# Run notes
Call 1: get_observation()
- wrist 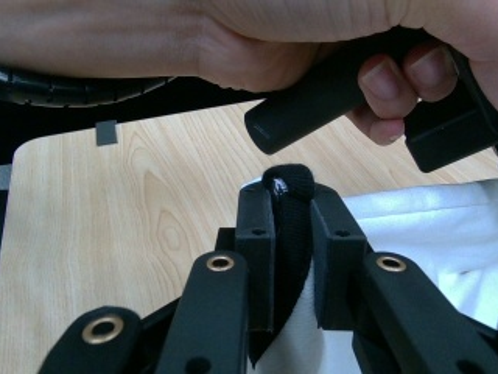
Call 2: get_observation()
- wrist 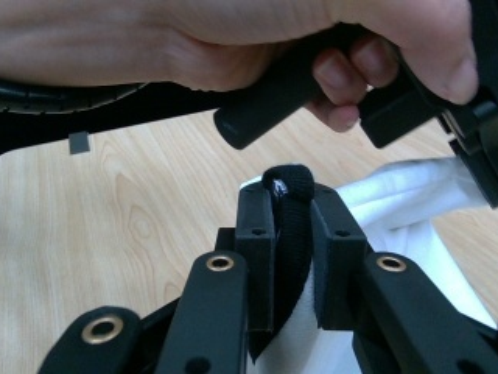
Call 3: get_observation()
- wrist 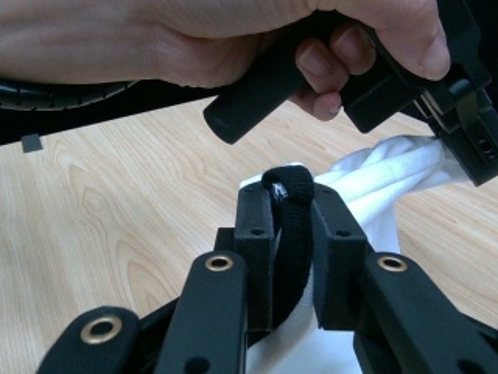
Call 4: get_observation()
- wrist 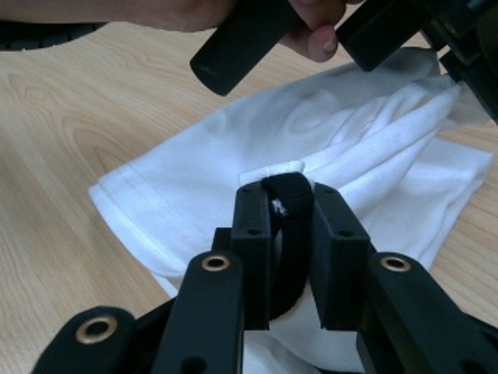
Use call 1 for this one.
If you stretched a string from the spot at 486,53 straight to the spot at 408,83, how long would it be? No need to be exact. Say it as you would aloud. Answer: thirty-nine millimetres
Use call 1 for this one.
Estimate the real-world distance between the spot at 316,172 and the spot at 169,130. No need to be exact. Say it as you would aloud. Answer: one hundred seventy-five millimetres
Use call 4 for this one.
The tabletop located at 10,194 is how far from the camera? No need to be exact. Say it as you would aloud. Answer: two hundred thirty millimetres
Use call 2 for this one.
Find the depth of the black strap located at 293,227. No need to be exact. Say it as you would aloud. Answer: ninety-two millimetres
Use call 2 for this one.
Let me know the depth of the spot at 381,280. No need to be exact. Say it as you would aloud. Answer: sixty-five millimetres
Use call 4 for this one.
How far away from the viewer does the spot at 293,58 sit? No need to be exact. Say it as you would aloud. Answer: three hundred sixty-nine millimetres
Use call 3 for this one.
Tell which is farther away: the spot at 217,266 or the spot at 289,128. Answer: the spot at 289,128
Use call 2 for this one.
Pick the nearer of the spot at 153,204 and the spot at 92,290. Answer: the spot at 92,290
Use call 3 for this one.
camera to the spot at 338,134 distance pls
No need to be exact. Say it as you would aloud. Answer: four hundred eighty-three millimetres
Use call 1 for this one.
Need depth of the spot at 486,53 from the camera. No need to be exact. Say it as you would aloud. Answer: eighty-nine millimetres
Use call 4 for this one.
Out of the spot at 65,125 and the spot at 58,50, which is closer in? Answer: the spot at 65,125
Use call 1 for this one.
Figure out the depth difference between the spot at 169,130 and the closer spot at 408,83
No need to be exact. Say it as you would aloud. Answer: two hundred sixty-two millimetres
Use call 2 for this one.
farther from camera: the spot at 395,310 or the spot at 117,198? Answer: the spot at 117,198
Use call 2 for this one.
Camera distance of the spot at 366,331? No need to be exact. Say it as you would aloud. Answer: seventy millimetres
